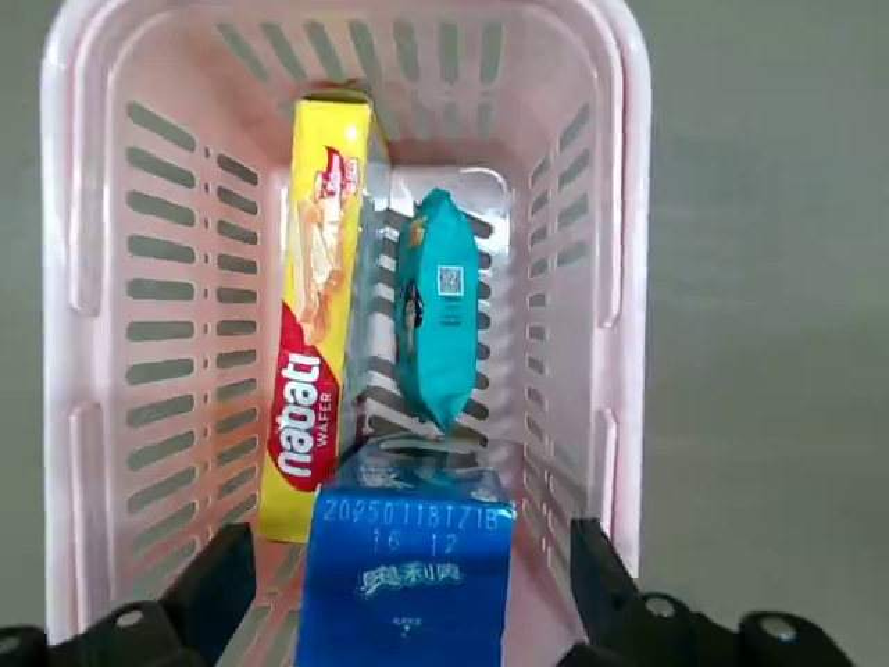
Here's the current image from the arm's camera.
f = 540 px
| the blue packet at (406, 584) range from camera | 15.3 cm |
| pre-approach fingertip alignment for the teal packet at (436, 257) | 0.3 cm to the right, then 8.0 cm up |
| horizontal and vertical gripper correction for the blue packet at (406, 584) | 0.3 cm to the left, then 1.6 cm down |
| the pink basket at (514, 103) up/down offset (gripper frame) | 15.1 cm up |
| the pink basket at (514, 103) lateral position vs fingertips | 4.0 cm to the right |
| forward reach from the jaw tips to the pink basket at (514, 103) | 11.2 cm |
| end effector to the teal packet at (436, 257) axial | 12.9 cm |
